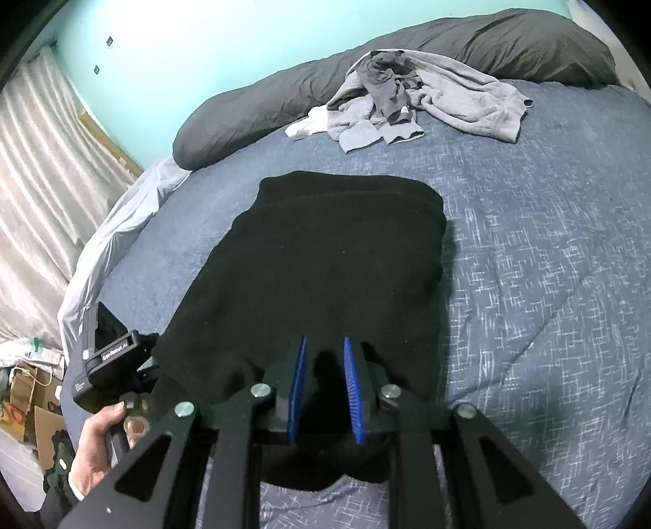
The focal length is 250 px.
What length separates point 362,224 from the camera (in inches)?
7.13

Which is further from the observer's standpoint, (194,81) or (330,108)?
(194,81)

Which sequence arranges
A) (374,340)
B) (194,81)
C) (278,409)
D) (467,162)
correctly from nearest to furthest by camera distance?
1. (278,409)
2. (374,340)
3. (467,162)
4. (194,81)

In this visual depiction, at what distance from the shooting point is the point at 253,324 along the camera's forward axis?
160mm

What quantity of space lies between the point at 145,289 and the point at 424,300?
56.2cm

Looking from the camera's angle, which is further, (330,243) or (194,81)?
(194,81)

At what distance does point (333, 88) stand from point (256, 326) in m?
0.731

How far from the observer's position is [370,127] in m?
0.425

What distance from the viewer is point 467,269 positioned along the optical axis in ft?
0.630

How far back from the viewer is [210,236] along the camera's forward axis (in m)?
0.450

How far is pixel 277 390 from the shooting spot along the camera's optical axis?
0.079 m

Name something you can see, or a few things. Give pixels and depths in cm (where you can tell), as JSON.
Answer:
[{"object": "white sock", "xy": [307, 123], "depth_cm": 57.8}, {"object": "bed", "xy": [549, 285]}, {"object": "folded black garment", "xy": [325, 252], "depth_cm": 17.7}, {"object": "long dark grey pillow", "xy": [260, 106], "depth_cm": 68.3}]

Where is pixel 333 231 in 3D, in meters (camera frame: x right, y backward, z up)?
(0.008, -0.186, 0.036)

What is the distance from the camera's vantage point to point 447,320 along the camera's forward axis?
17.6cm

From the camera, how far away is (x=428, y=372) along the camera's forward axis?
4.91 inches

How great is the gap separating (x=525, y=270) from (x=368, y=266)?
14.4 centimetres

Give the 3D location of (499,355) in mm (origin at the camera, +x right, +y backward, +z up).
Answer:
(125, -139, -54)

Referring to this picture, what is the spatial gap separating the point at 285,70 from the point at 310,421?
3.473 feet
